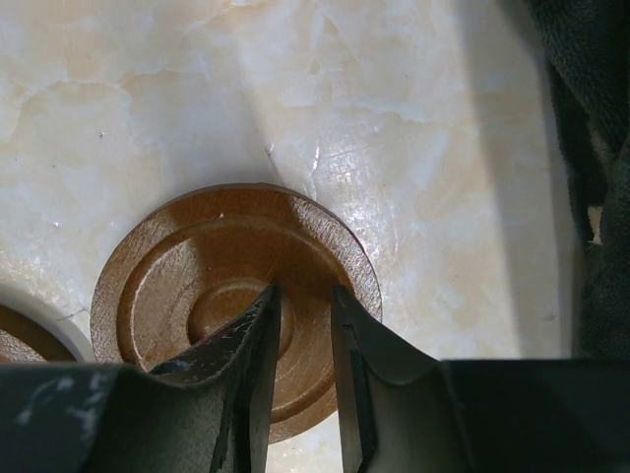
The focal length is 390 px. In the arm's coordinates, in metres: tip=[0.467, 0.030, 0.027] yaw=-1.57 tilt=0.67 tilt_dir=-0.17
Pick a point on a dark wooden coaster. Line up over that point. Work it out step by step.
Dark wooden coaster: at (200, 258)
Spot straight below the gripper: (304, 290)
Gap right in the image ≈ -0.039 m
Gap up in the image ≈ 0.014 m
Image right, in the arm's axes = (cos(yaw), sin(yaw)) = (cos(-1.57), sin(-1.57)) = (0.001, -1.000)
Image up, in the arm's axes = (-sin(yaw), cos(yaw)) = (1.000, 0.001)
Move = gap right × image right + gap up × image up = -0.039 × (0.001, -1.000) + 0.014 × (1.000, 0.001) = (0.014, 0.039) m
Goal = tip + move = (0.467, 0.030) + (0.014, 0.039) = (0.481, 0.069) m
Distance to move = √(0.014² + 0.039²) = 0.041 m
Lined up to begin with (within 0.02 m)? 0.041 ≥ 0.02, so no
